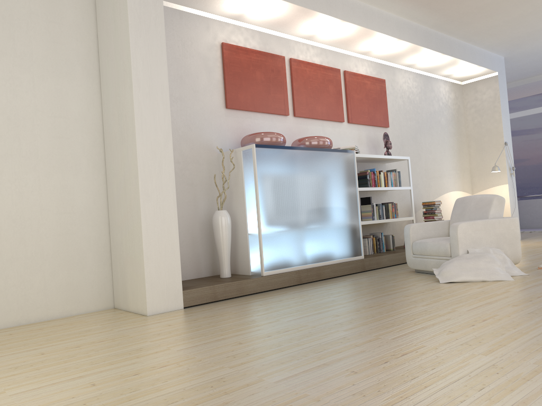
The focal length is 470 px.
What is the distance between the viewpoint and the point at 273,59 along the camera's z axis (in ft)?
20.0

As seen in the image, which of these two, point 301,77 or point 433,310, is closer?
point 433,310

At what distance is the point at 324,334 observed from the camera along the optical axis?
2.94 metres

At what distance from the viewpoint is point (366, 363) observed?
7.60ft

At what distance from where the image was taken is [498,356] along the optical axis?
7.48 ft

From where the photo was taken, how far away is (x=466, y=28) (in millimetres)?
7535

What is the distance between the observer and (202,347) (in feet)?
9.37

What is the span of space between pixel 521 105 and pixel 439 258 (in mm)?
12000

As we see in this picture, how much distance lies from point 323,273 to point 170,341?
2705 mm

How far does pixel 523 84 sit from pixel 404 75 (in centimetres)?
464

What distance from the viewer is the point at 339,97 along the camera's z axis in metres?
6.90

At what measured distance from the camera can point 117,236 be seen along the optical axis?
4.44 metres

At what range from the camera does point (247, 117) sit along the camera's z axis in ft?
19.1

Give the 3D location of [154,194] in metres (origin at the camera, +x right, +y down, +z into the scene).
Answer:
(-1.03, -0.08, 4.14)

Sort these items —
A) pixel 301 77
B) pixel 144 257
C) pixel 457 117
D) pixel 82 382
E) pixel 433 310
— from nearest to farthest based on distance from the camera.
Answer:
pixel 82 382 → pixel 433 310 → pixel 144 257 → pixel 301 77 → pixel 457 117

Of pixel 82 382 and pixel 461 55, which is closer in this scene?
pixel 82 382

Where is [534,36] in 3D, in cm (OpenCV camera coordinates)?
(456, -289, 813)

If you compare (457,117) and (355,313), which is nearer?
(355,313)

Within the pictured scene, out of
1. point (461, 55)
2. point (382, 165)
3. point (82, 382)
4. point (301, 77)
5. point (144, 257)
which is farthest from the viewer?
point (461, 55)

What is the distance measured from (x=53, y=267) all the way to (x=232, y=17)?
11.6 ft

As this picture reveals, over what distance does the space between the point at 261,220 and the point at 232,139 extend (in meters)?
1.23

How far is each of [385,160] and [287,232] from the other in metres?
2.73

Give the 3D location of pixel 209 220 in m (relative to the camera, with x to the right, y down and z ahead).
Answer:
(-0.69, 0.20, 5.33)
